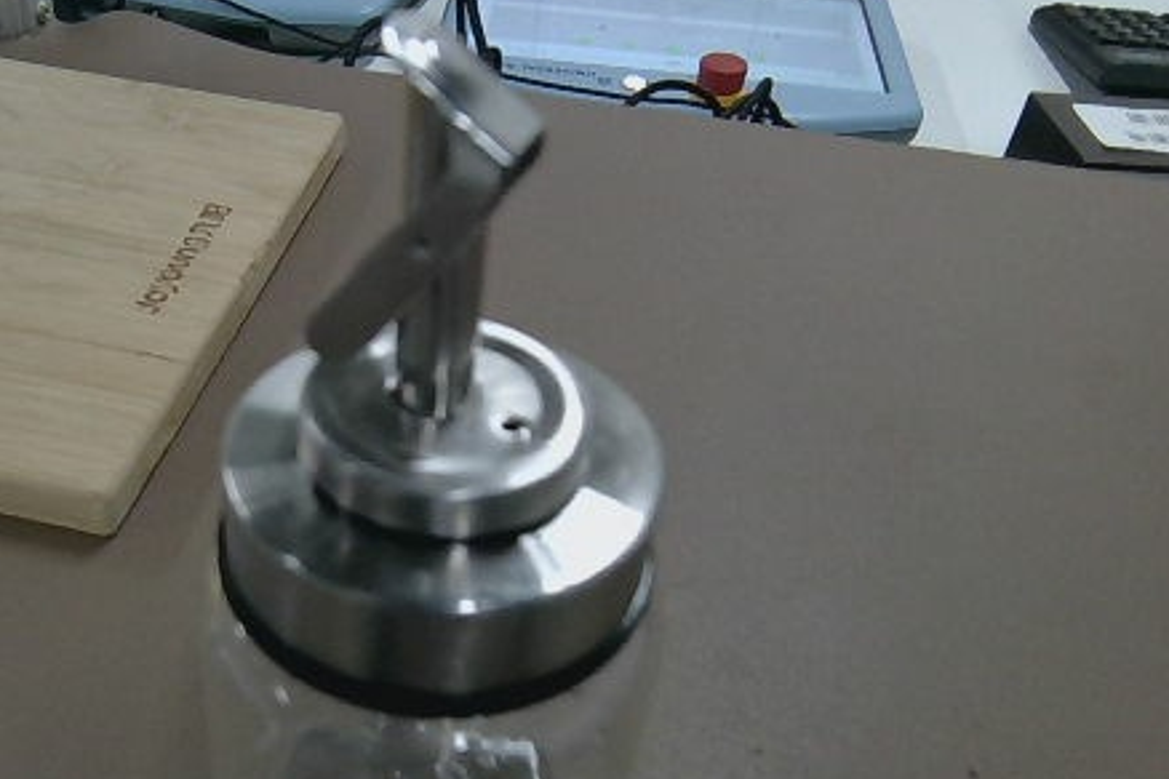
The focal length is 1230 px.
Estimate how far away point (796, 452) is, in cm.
39.7
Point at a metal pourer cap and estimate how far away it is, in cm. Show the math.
Location: (444, 486)
Opposite edges: (309, 329), (660, 464)
Size in pixels = √((660 − 309)² + (464 − 329)²) = 376 px
Real size ≈ 4.4 cm
Distance from the camera = focal length × real size / size in pixels = 1230 × 4.4 / 376 = 14.4 cm
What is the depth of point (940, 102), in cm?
81.5
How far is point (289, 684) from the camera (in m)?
0.144
